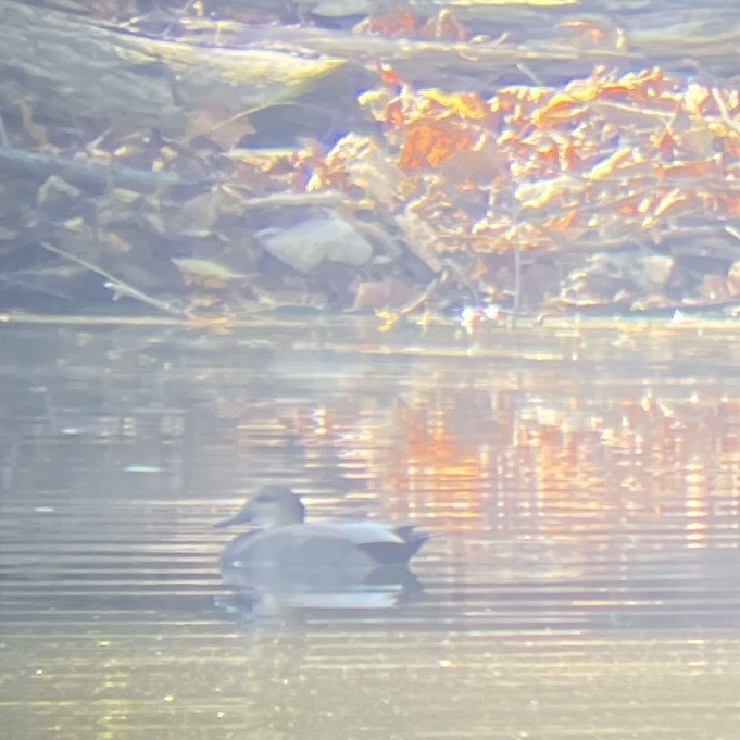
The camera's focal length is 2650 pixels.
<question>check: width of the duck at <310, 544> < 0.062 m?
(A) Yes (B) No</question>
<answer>(B)</answer>
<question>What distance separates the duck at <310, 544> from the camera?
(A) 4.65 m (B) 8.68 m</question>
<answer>(A)</answer>
